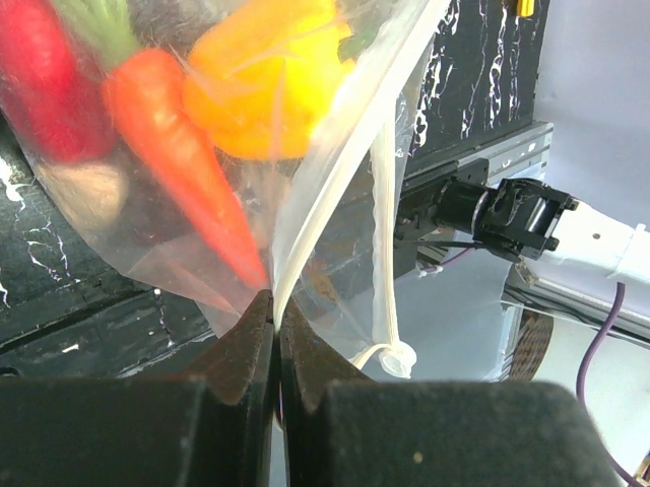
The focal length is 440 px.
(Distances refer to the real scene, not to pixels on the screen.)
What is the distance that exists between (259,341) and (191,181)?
5.39 inches

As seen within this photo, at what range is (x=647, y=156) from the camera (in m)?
0.669

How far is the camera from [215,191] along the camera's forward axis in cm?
21.8

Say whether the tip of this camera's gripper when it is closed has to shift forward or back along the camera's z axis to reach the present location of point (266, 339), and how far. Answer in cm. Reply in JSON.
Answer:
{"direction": "back", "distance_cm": 4.7}

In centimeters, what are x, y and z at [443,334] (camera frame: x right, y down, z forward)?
(19.3, 15.0, 74.3)

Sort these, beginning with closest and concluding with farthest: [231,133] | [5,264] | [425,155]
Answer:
[231,133] → [5,264] → [425,155]

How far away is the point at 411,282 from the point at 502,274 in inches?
11.50

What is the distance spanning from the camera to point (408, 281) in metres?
0.614

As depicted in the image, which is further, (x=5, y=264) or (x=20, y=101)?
(x=5, y=264)

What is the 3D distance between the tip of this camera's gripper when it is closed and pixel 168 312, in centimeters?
25.0

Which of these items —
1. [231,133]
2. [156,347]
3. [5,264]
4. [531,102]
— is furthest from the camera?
[531,102]

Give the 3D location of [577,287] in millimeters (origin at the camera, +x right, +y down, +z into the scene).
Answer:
(442, 78, 812)

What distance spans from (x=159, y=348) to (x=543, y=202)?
410mm

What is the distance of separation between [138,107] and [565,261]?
0.443 meters

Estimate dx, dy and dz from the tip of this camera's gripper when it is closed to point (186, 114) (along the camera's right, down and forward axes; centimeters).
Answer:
(-4.8, -8.0, 5.2)

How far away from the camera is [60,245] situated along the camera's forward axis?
11.24 inches

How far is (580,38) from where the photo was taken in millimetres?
674

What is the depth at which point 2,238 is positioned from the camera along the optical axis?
0.259m

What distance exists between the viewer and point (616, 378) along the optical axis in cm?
141.2

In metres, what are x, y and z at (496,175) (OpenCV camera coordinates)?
(0.253, -0.102, 0.680)

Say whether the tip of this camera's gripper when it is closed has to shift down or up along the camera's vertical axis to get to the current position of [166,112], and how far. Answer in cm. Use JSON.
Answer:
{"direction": "up", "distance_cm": 8.0}

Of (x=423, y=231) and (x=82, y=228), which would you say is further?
(x=423, y=231)

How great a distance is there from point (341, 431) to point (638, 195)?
81.2cm

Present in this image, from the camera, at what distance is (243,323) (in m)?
0.110

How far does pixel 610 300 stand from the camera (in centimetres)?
77.8

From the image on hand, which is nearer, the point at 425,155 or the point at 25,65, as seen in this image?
the point at 25,65

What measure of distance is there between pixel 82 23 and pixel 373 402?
0.762ft
